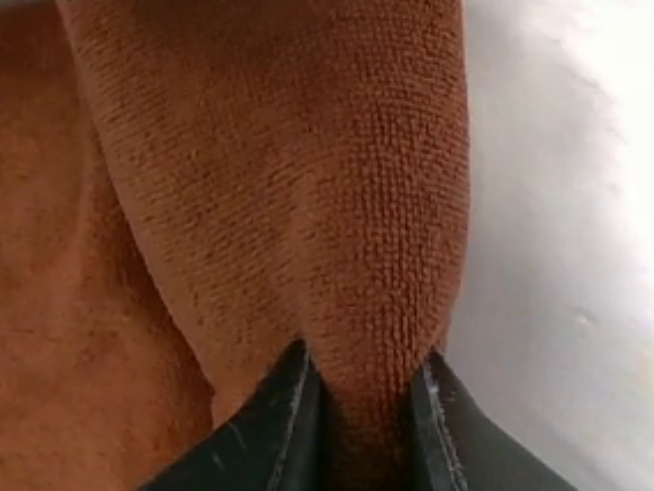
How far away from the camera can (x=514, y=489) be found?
0.282ft

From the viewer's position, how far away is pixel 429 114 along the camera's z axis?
137 mm

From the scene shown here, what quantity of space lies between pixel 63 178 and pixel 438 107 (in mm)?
87

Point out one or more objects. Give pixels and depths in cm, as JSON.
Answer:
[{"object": "towel", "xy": [289, 150], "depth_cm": 13.9}]

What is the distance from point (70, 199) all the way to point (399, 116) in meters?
0.08

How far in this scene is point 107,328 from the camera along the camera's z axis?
0.591 feet

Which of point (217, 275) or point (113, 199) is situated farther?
point (113, 199)

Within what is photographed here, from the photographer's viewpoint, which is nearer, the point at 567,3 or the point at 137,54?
the point at 137,54

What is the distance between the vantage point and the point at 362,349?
0.13m

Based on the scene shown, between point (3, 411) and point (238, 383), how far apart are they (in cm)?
7.2

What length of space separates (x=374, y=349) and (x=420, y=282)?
0.01 metres

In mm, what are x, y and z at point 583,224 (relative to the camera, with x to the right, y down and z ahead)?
(50, -4, 175)

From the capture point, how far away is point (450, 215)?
13.7 cm

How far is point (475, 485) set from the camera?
87mm

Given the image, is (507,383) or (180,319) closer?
(180,319)

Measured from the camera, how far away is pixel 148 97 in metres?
0.15

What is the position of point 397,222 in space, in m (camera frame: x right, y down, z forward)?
(0.010, -0.003, 0.132)

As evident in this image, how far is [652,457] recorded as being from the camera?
0.562 feet
